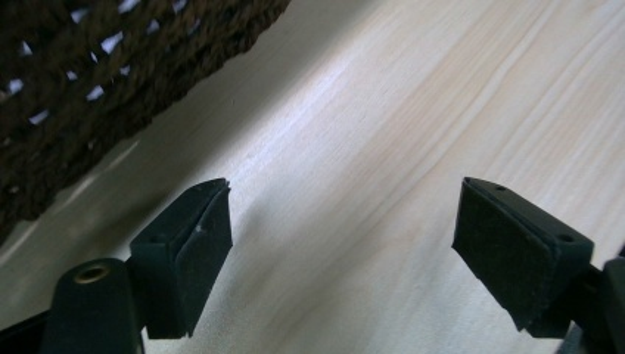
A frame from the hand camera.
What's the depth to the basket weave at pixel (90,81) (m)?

approx. 0.090m

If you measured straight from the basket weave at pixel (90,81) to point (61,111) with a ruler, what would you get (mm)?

approx. 12mm

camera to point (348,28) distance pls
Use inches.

approx. 5.7in

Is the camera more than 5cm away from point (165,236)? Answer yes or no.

yes

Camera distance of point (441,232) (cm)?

approx. 13.2cm

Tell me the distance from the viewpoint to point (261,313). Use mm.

approx. 122mm

